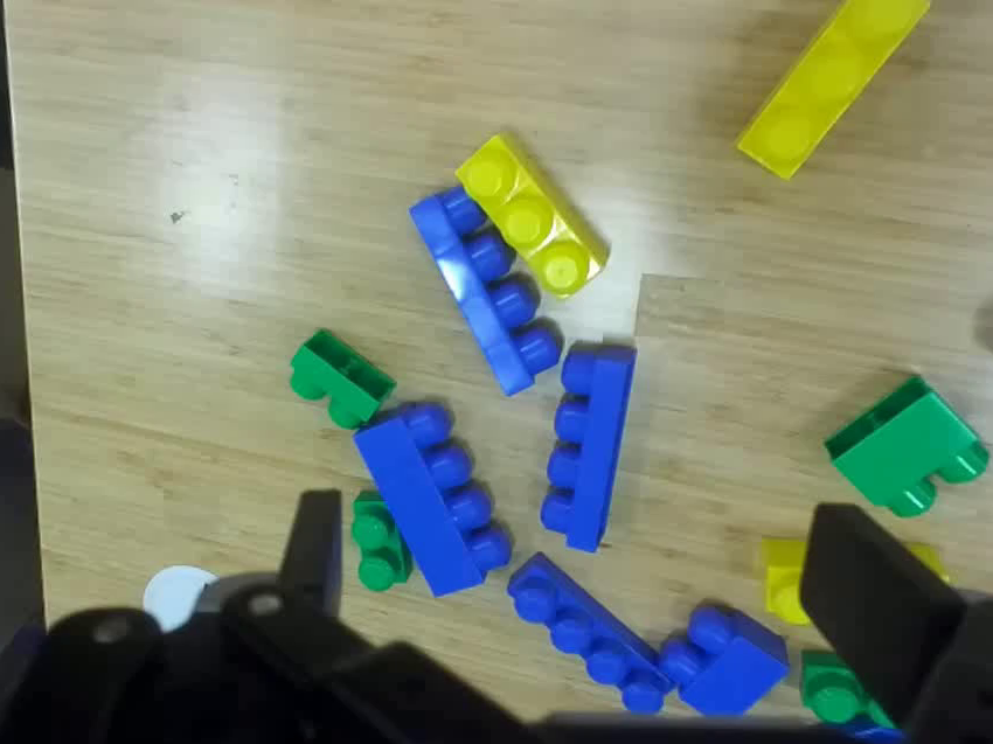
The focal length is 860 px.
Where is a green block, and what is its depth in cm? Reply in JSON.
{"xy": [910, 442], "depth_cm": 46.8}
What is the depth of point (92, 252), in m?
0.600
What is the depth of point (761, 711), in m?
0.605
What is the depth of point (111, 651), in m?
0.102
